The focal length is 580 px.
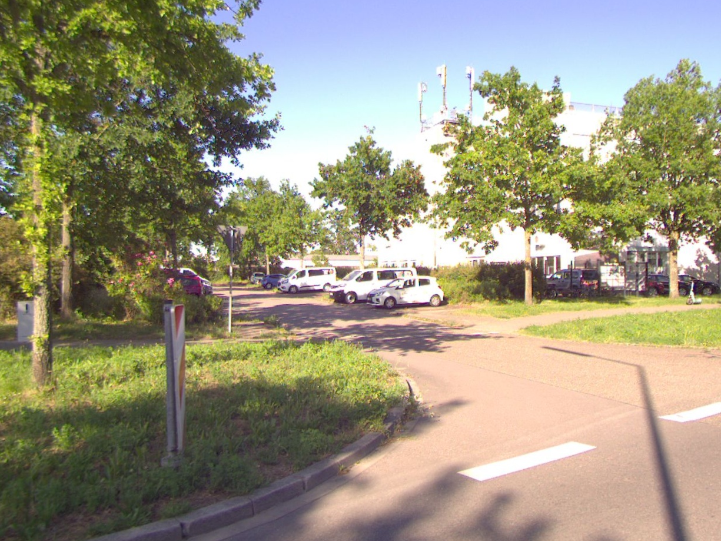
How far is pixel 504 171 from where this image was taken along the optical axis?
2451 cm

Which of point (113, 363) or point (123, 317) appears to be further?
point (123, 317)

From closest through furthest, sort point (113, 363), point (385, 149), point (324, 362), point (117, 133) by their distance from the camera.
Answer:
point (113, 363)
point (324, 362)
point (117, 133)
point (385, 149)

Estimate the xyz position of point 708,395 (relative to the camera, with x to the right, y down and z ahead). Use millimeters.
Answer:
(4324, 1488, 7379)

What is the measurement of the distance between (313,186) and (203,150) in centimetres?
2027

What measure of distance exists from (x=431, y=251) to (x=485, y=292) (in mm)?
36006

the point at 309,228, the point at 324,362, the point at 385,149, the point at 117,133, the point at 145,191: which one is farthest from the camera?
the point at 309,228

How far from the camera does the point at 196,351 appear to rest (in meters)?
9.36

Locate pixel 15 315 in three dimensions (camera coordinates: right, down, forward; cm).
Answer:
(-738, 93, 1218)

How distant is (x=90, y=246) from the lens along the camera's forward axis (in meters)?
21.8

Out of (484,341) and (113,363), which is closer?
(113,363)

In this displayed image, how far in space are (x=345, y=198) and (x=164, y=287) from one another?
1968 cm

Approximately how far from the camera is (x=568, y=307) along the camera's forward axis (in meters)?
23.0

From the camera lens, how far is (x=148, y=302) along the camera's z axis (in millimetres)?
15869

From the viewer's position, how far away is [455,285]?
29769mm

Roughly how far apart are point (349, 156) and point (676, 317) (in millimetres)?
22674

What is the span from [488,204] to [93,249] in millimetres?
14388

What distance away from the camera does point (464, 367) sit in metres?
9.67

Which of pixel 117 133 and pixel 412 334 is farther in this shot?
pixel 412 334

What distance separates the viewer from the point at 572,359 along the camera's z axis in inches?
414

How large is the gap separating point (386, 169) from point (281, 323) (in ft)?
58.9

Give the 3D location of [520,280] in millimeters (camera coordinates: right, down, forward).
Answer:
(8135, 491, 29820)

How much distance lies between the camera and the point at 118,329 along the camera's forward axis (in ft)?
45.4
